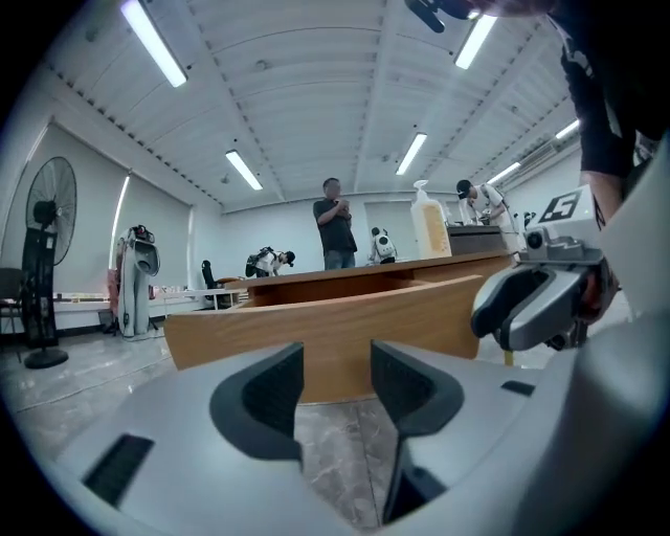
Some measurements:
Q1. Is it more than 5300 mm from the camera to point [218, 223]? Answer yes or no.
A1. No

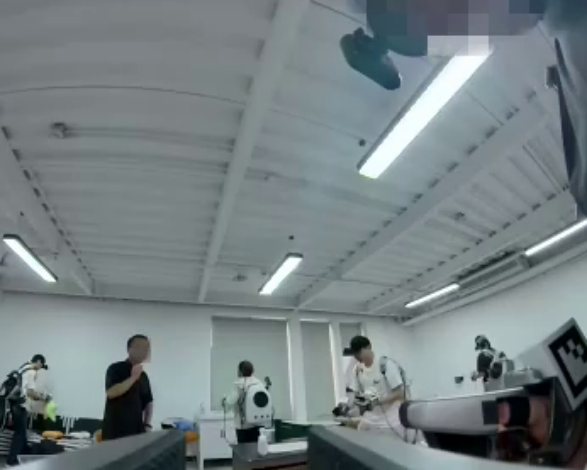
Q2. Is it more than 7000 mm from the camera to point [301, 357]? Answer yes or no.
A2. No

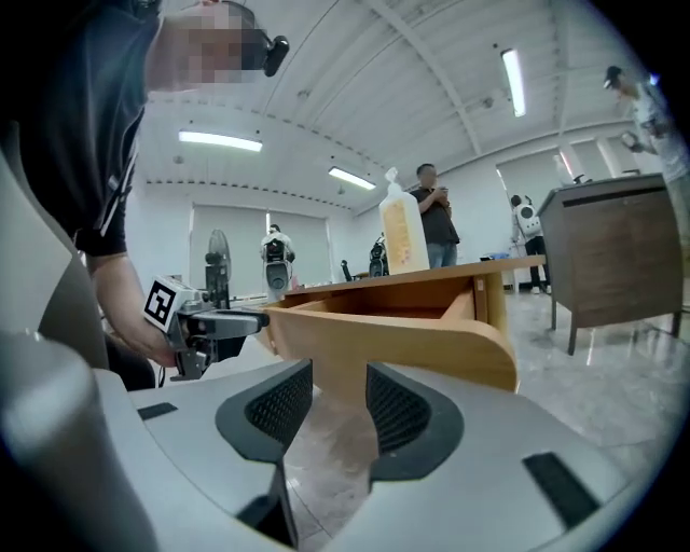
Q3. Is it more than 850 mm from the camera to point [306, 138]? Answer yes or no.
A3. Yes

